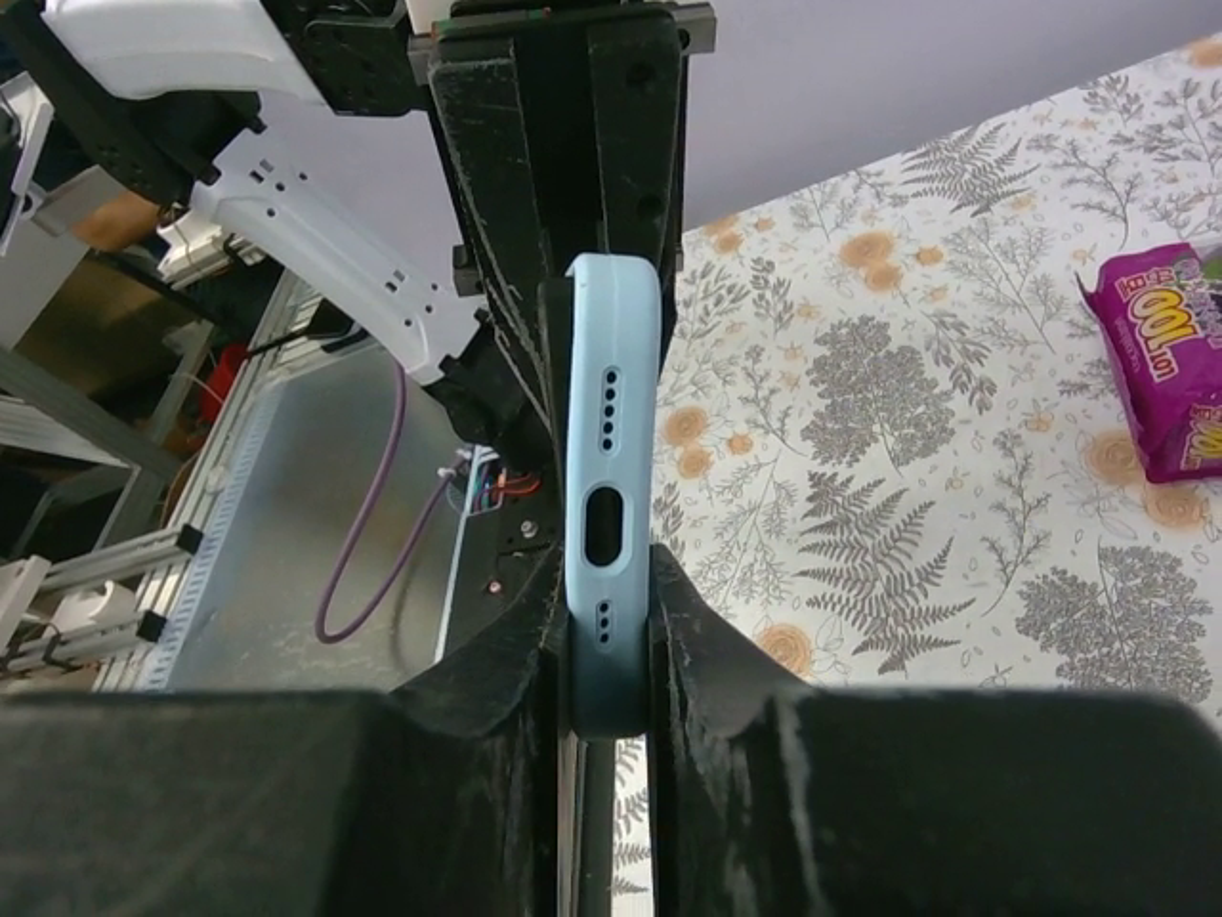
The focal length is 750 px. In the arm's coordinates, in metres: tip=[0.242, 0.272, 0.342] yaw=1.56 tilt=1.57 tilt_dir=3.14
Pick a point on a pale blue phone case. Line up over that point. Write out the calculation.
Pale blue phone case: pixel (617, 291)
Where the gripper would land: (878, 879)
Error right in the image ≈ 0.028 m, ignoring height (the point only appears left of the landing spot because of the viewpoint)
Error up in the image ≈ 0.002 m
Image right, in the arm's axes = (cos(yaw), sin(yaw)) = (cos(1.56), sin(1.56)) = (0.011, 1.000)
Image up, in the arm's axes = (-sin(yaw), cos(yaw)) = (-1.000, 0.011)
Move = error right · image right + error up · image up = 0.028 · (0.011, 1.000) + 0.002 · (-1.000, 0.011) = (-0.002, 0.028) m
Goal = tip + move = (0.242, 0.272) + (-0.002, 0.028) = (0.240, 0.300) m
Length of the move = √((-0.002)² + 0.028²) = 0.028 m
Lined up already (within 0.02 m)? 0.028 ≥ 0.02, so no
